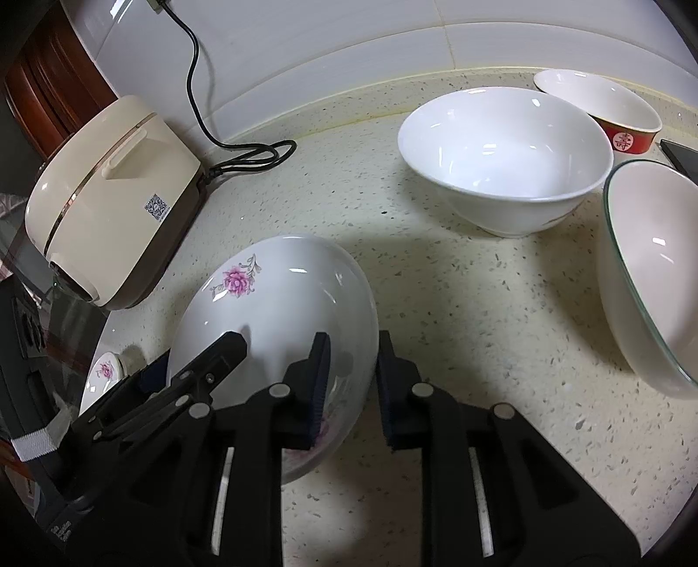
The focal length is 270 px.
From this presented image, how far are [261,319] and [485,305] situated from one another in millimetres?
137

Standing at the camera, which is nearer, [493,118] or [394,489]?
[394,489]

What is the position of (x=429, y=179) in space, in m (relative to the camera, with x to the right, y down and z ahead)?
(0.031, -0.038, 0.100)

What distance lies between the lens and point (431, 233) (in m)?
0.158

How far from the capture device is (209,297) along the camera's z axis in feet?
0.578

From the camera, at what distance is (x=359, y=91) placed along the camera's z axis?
25.4 centimetres

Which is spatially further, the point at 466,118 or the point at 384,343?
the point at 466,118

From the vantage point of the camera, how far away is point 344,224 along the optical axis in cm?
19.1

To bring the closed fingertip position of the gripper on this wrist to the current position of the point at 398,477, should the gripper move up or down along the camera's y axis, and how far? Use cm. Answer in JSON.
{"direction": "down", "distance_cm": 5.3}

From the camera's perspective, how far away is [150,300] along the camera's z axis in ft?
0.852

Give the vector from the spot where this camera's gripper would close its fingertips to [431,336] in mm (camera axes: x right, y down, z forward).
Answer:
(37, -6, -5)

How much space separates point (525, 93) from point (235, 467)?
220 mm

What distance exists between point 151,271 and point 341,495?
309 millimetres

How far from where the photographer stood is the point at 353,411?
0.096 meters

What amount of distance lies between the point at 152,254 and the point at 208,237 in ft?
0.255

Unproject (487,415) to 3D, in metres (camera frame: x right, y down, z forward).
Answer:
(0.041, 0.043, 0.066)

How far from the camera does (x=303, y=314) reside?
6.24 inches

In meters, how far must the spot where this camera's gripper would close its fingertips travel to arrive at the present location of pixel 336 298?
0.032

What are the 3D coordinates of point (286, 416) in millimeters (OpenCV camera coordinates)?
(-20, 42, 70)

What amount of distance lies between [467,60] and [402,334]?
0.275 meters

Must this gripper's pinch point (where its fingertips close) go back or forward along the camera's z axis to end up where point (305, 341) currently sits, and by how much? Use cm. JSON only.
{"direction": "forward", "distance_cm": 2.1}

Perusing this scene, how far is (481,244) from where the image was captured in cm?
14.1

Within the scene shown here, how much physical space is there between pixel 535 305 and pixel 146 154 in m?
0.392

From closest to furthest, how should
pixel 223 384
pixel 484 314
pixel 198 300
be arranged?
pixel 484 314, pixel 223 384, pixel 198 300

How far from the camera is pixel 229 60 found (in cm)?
23.6

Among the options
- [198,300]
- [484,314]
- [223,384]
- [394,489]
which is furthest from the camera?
[198,300]

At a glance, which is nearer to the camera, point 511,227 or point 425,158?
point 511,227
